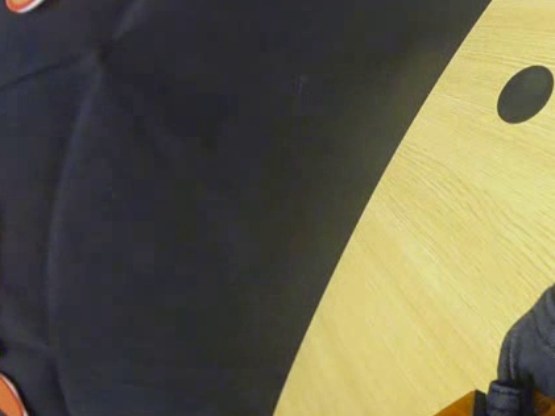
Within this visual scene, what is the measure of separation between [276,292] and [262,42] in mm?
287

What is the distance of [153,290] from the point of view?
1.365 feet

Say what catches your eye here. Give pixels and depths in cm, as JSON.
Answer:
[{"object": "light wooden table", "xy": [466, 237], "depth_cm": 29.1}]

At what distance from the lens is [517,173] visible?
25.9cm

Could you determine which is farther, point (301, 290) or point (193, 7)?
point (301, 290)

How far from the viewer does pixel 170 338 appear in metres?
0.45

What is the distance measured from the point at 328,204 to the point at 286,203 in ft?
0.15

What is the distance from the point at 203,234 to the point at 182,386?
0.24 m

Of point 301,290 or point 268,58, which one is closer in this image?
point 268,58

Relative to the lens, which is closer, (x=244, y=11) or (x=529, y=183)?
(x=529, y=183)

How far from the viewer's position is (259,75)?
349mm

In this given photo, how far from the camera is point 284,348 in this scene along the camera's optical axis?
1.659 feet

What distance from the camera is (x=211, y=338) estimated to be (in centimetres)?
46.6

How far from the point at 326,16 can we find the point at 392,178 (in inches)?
7.80

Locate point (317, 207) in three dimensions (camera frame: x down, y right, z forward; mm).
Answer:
(-1, 41, 431)

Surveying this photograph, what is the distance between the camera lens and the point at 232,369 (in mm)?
497

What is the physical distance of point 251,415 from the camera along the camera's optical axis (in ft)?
1.80

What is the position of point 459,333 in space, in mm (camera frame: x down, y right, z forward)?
(103, 122, 265)
